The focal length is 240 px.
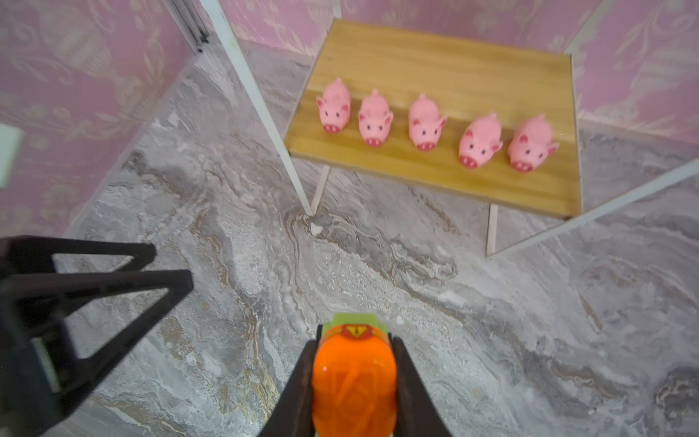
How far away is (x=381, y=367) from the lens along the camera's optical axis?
72 mm

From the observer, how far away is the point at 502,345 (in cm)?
33.1

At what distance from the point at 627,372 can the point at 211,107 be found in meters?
0.765

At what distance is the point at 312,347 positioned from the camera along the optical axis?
0.090 m

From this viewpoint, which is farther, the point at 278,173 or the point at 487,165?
the point at 278,173

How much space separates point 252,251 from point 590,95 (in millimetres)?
628

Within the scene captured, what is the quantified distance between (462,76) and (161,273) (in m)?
0.332

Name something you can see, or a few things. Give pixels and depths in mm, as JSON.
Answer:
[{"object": "tabletop", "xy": [492, 340], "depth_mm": 333}, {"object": "orange truck", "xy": [354, 382], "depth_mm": 71}, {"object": "shelves", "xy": [434, 60], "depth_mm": 290}]

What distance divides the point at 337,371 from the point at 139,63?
68.9 cm

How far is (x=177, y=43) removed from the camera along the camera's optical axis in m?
0.563

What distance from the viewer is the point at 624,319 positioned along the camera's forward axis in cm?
33.7

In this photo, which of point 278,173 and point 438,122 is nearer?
point 438,122

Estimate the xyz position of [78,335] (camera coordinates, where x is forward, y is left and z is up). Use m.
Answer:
(0.349, 0.388, -0.162)

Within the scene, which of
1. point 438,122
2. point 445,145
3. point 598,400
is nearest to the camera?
point 438,122

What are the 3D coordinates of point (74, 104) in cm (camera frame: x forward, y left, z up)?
(42.0, 47.3, 17.6)

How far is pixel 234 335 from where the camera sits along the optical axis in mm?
345

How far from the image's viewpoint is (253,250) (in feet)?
1.264

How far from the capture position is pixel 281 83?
0.506m
